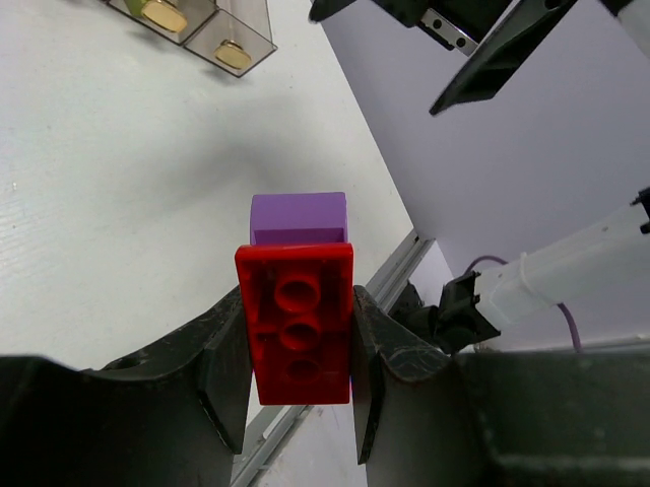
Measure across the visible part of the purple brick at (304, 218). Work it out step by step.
Physical size ≈ 3.1 cm
Opposite edges: (250, 220), (347, 217)
Apparent size = √((347 − 250)² + (220 − 217)²) = 97 px
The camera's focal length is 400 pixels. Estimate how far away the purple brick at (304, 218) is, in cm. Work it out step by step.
Distance = focal length × physical size ÷ apparent size = 400 × 3.1 ÷ 97 = 12.8 cm
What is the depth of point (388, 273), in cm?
64.7
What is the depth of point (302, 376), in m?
0.13
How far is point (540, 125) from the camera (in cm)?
64.9
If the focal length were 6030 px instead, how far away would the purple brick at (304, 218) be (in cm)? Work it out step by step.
Distance = focal length × physical size ÷ apparent size = 6030 × 3.1 ÷ 97 = 192.7 cm
